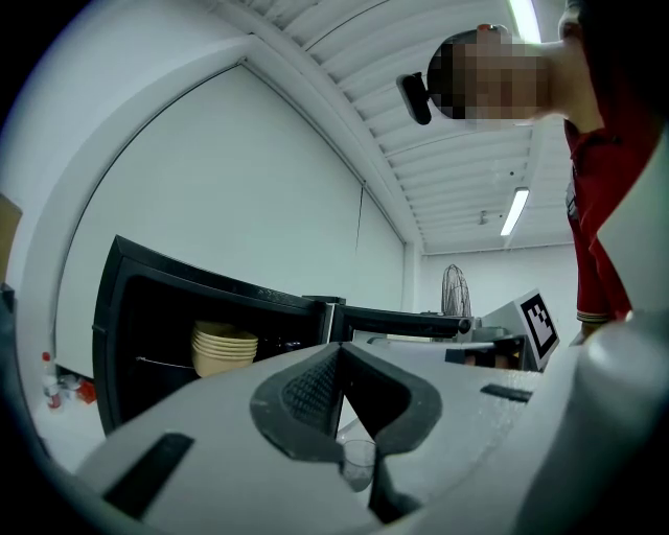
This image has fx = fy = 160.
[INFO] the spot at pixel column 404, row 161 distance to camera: 1.80m.
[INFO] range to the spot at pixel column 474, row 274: 2.88m.
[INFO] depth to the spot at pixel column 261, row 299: 0.24m.
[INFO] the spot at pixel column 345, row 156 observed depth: 1.55m.
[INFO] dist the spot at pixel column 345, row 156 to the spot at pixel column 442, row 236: 2.80m.
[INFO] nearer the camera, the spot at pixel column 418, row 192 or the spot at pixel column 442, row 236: The spot at pixel column 418, row 192.
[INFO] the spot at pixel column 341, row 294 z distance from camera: 1.41m.
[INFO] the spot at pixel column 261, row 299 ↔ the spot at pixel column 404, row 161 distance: 2.36m.
